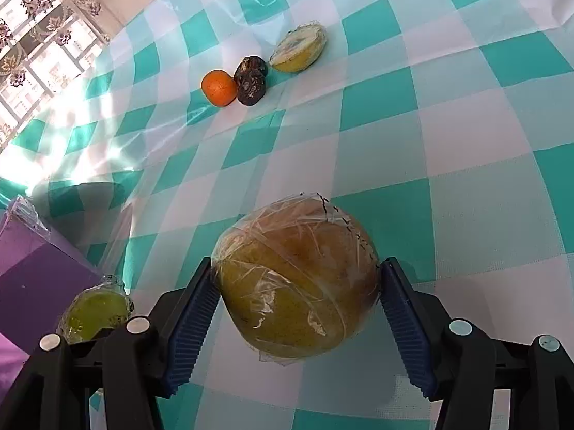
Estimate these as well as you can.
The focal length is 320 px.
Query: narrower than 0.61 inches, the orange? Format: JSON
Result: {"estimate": false}
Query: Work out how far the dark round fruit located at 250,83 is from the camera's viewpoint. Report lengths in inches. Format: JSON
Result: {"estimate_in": 12.3}
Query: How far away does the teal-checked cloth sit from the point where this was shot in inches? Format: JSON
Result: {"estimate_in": 6.0}
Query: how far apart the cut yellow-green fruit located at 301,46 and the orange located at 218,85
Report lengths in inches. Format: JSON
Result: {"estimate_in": 4.2}
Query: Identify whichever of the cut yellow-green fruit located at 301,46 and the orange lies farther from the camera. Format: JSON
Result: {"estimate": "orange"}
